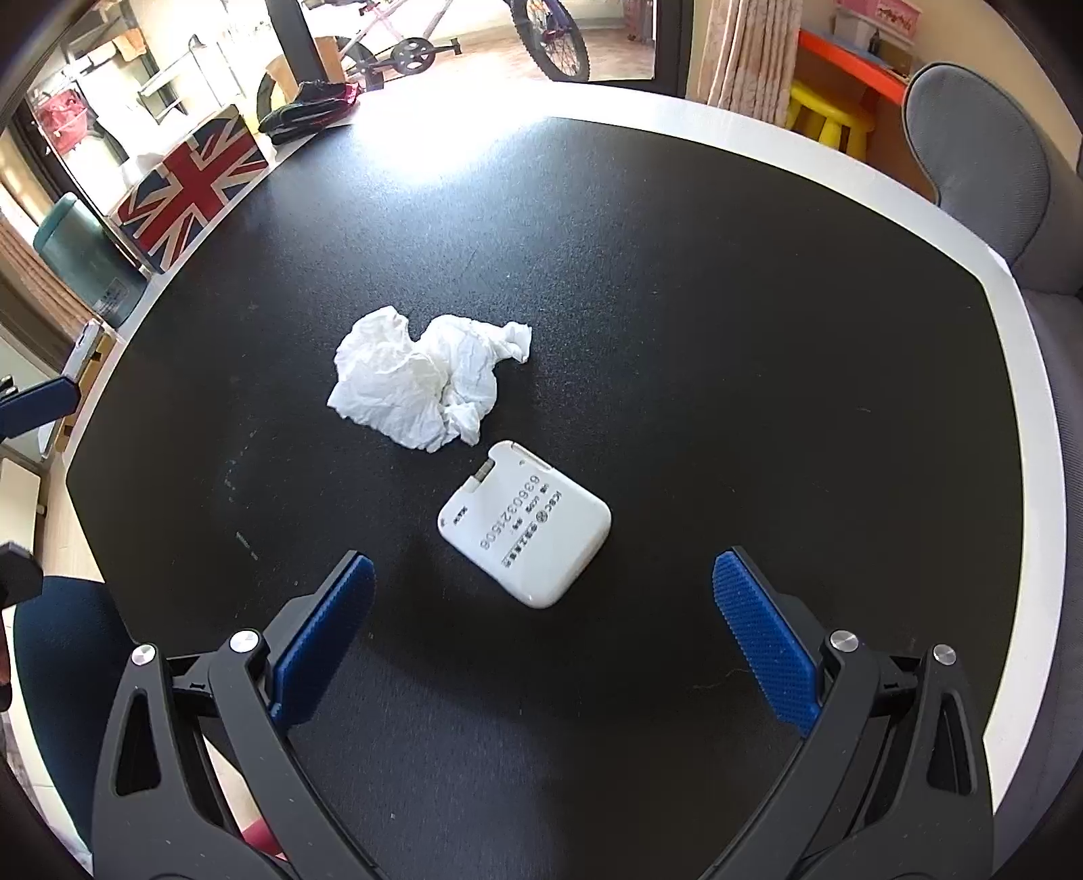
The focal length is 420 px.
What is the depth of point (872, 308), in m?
0.157
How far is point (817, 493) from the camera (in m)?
0.128
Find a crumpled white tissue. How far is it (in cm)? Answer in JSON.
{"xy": [423, 379], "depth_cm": 13.2}
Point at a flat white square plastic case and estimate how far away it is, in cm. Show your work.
Pixel: (524, 521)
Opposite edges: (471, 476), (583, 570)
Apparent size = sqrt((583 - 471)**2 + (570 - 476)**2) = 146 px
Real size ~ 4.7 cm
Distance = focal length * real size / apparent size = 420 * 4.7 / 146 = 13.5 cm
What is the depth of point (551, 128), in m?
0.241
